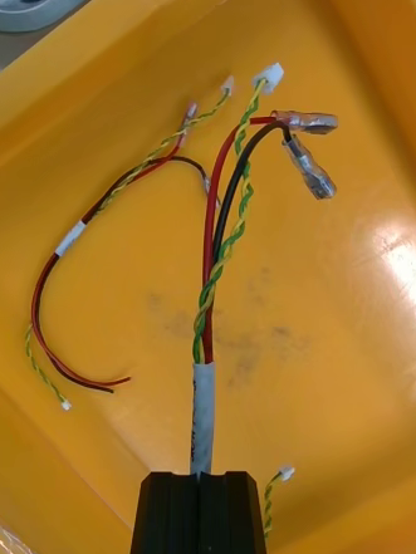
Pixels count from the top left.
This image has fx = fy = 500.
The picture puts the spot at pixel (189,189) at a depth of 253 mm.
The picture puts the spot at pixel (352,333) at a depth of 287 mm.
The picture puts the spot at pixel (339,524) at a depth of 330 mm.
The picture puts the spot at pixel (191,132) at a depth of 243 mm.
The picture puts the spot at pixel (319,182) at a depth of 248 mm.
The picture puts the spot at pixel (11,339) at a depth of 279 mm.
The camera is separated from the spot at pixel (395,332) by 288 mm.
